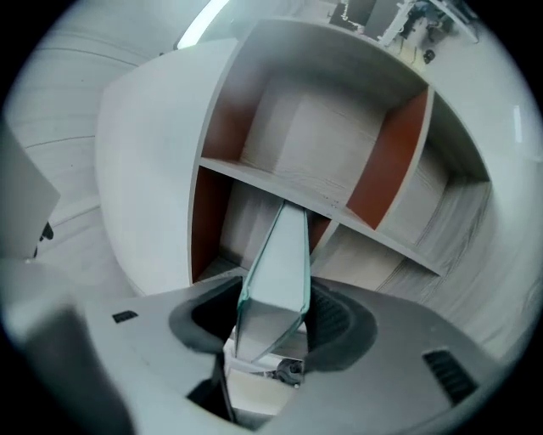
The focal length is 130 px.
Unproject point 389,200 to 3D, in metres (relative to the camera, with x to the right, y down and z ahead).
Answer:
(0.159, -0.022, 0.136)

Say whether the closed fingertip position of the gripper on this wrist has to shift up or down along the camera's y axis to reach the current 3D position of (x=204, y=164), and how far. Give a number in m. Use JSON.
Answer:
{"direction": "up", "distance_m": 0.129}

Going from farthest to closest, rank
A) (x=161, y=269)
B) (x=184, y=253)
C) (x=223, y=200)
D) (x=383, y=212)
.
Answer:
(x=161, y=269) > (x=184, y=253) > (x=223, y=200) > (x=383, y=212)

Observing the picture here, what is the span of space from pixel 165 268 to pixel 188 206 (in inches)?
23.94

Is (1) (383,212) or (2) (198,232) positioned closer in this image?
(1) (383,212)

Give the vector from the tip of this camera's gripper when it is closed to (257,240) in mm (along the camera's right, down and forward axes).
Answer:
(-31, 13, 244)

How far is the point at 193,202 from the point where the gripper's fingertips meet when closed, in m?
0.17

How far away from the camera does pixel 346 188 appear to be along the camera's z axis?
0.831ft

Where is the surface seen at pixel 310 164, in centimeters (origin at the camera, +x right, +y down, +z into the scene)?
(8.3, -11.0, 25.4)

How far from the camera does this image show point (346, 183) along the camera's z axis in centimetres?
25.0

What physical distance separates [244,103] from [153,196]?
0.46 m

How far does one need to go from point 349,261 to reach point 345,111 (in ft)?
1.20

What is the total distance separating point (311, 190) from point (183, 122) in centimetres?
39.1

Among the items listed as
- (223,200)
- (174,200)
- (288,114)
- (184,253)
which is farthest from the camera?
(184,253)

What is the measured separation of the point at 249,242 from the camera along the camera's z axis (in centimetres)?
35.9

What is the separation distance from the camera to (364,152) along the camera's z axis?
21.9 cm

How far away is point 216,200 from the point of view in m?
0.27

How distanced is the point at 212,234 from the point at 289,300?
29.9cm

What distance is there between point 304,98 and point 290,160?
13.7 cm

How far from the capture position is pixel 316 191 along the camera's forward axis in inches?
10.58

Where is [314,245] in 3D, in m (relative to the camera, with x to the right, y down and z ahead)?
(0.065, 0.044, 0.185)

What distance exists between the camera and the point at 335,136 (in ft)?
0.73

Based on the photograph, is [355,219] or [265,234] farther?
[265,234]

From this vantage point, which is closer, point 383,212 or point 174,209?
point 383,212

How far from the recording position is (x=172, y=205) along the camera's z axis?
372mm

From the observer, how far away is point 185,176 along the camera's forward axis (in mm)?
324

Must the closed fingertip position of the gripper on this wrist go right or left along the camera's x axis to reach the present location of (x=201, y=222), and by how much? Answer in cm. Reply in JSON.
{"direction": "left", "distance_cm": 13.7}
